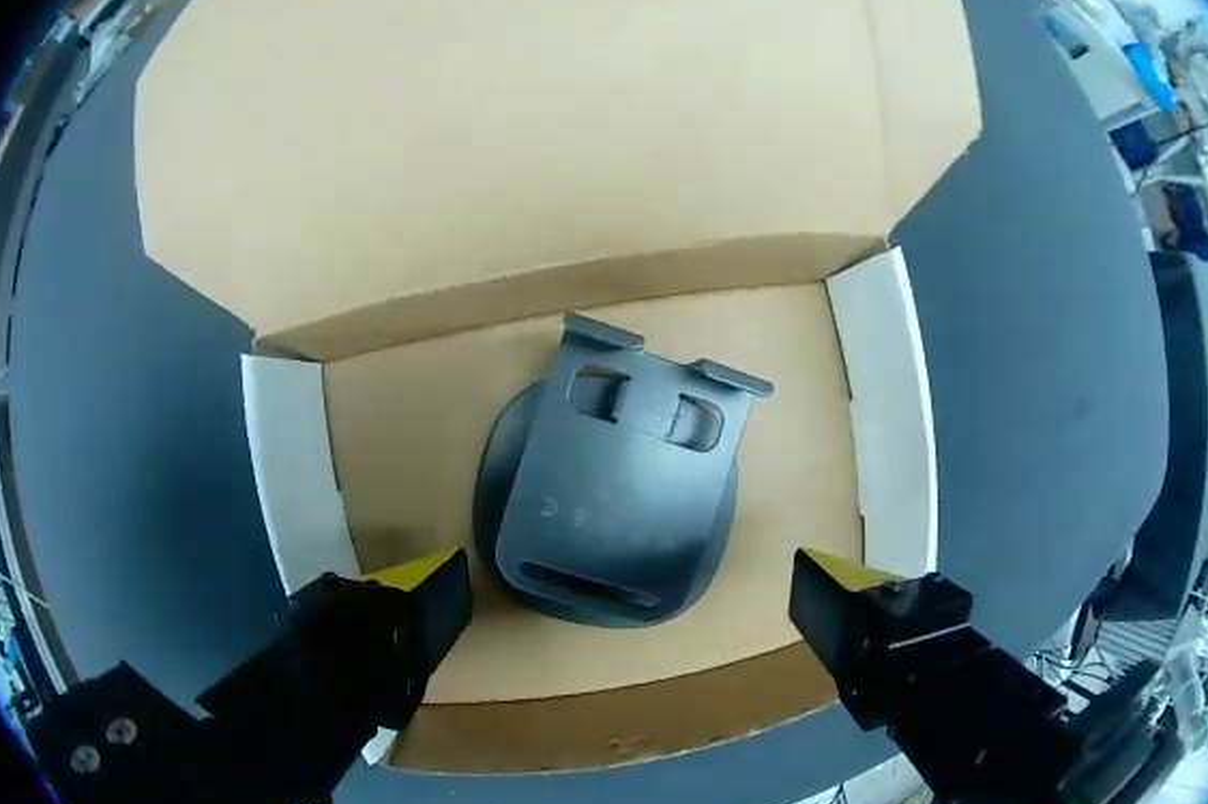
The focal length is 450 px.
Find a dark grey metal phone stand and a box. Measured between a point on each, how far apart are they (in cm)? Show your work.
Dark grey metal phone stand: pixel (606, 481), depth ≈ 12.7 cm
Box: pixel (460, 108), depth ≈ 8.6 cm
Difference across the image ≈ 9.9 cm
Depth difference = 12.7 - 8.6 = 4.1 cm
Straight-line distance = √(difference across the image² + depth difference²) = √(9.9² + 4.1²) = 10.7 cm
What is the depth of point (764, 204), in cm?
10.9
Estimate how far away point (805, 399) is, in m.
0.15
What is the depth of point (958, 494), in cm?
16.4
